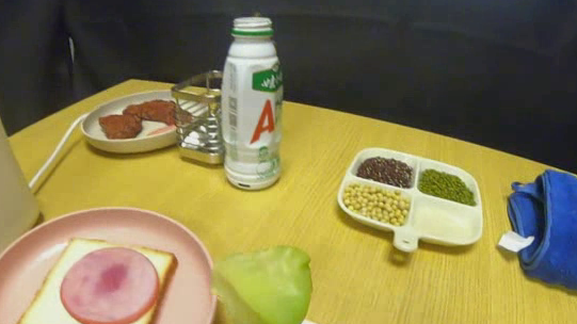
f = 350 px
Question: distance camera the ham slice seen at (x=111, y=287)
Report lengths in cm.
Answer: 23.0 centimeters

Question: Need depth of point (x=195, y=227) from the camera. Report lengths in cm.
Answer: 34.7 centimeters

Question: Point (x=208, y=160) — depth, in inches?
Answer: 17.5 inches

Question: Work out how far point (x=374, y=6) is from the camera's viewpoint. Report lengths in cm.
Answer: 57.7 centimeters

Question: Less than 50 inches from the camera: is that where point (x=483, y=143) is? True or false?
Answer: true

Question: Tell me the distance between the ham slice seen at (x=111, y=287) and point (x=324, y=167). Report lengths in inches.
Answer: 12.4 inches

